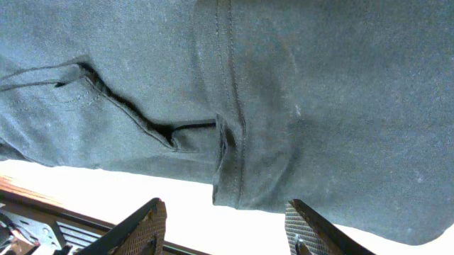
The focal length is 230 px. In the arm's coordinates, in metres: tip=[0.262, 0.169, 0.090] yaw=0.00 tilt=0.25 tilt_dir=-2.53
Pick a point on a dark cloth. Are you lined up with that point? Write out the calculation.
Dark cloth: at (277, 98)
Spot straight below the gripper: (247, 122)
Gap right in the image ~ 0.017 m
Gap up in the image ~ 0.019 m
Image right, in the arm's axes = (cos(yaw), sin(yaw)) = (cos(0.00), sin(0.00)) = (1.000, 0.000)
Image up, in the arm's axes = (-sin(yaw), cos(yaw)) = (0.000, 1.000)
Move = gap right * image right + gap up * image up = 0.017 * (1.000, 0.000) + 0.019 * (0.000, 1.000) = (0.017, 0.019) m
New position = tip + move = (0.262, 0.169) + (0.017, 0.019) = (0.279, 0.188) m
Distance to move = sqrt(0.017**2 + 0.019**2) = 0.025 m
Lined up (within 0.02 m)? 0.025 >= 0.02, so no
